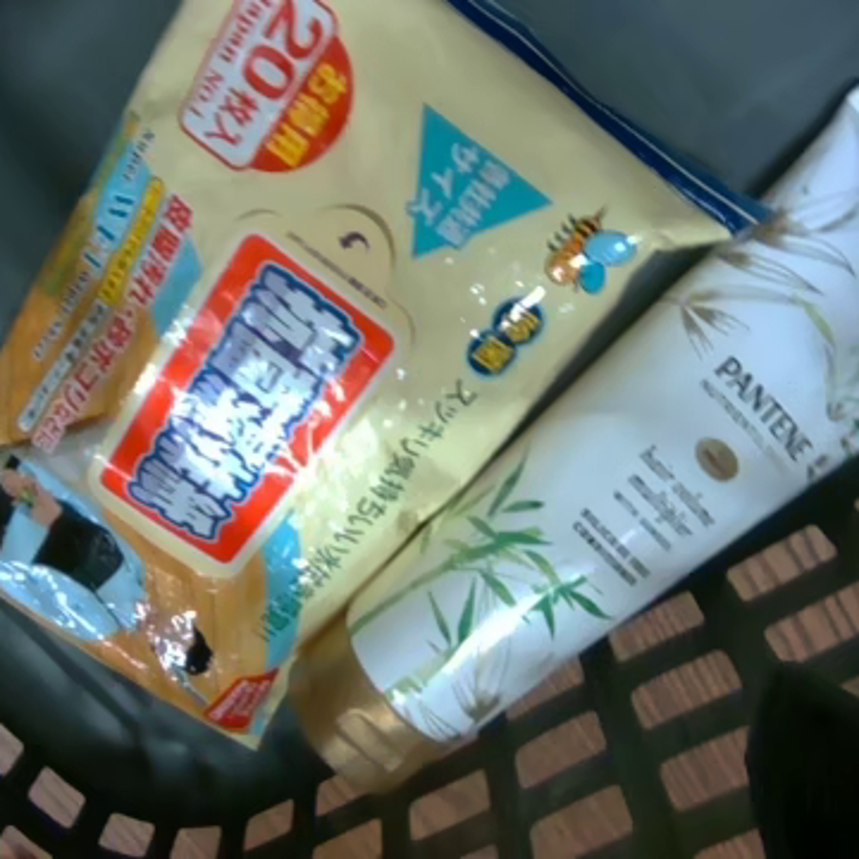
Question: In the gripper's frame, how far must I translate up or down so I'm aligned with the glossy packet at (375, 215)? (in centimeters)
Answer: 3.9 cm up

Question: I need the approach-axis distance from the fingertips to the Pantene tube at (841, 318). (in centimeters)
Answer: 10.5 cm

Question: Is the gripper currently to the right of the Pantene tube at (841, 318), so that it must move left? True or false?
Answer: false

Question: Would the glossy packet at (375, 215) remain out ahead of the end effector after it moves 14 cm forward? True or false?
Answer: false

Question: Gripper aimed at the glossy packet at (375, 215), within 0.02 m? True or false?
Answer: false

